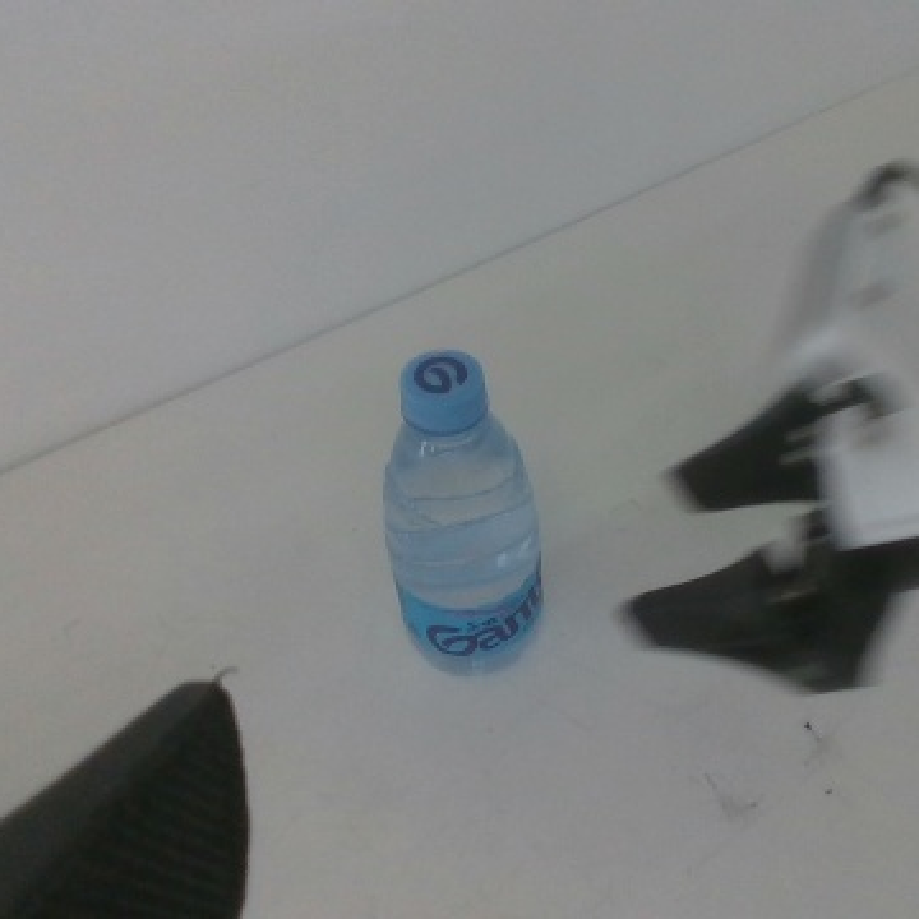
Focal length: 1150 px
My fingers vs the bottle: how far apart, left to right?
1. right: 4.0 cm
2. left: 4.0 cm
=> 2. left: 4.0 cm
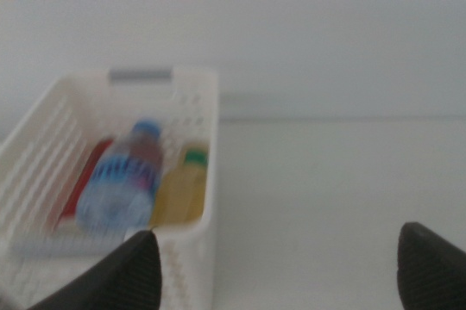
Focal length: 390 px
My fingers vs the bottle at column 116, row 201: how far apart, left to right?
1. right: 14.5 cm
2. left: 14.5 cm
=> 2. left: 14.5 cm
